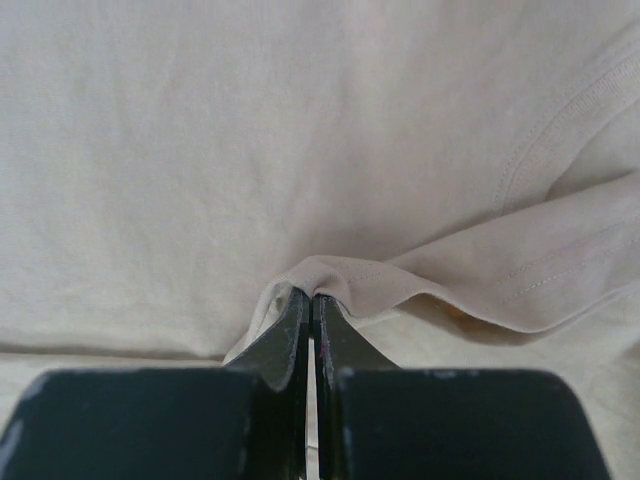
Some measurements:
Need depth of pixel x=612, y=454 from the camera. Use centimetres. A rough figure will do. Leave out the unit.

19

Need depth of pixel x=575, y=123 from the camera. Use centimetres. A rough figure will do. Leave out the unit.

16

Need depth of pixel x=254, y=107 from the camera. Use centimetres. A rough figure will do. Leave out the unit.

16

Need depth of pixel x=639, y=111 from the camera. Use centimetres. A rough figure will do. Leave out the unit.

15

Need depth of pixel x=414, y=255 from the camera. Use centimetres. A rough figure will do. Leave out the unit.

17

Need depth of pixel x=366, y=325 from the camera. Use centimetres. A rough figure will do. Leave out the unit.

18

